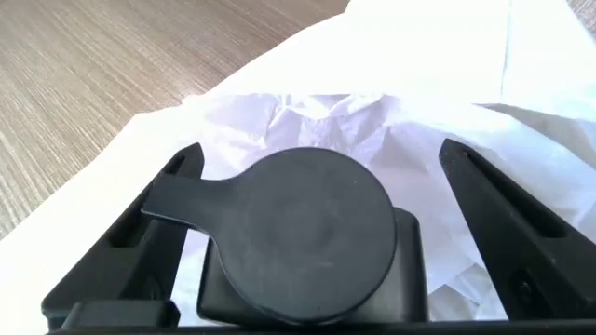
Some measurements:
Prompt: Nearer to camera: the spot at 169,245, or the spot at 33,291?
Response: spot at 169,245

Prompt: Nearer to camera: the spot at 162,97, or the spot at 56,43?
Response: spot at 162,97

Prompt: Need depth of the spot at 233,17 from the camera. In centimetres, please.
Response: 27.6

Prompt: quick q: the spot at 203,25 under 60 cm from the cam?
Response: yes

Prompt: What's the camera's distance to the spot at 549,26? In centimetres, please.
Response: 23.3

Prompt: Any idea how far the spot at 162,97 is from the spot at 56,43? In centimetres, please.
Response: 13.5

Prompt: How far is it from the spot at 33,291 over to the spot at 203,25? In centimetres, please.
Response: 23.5

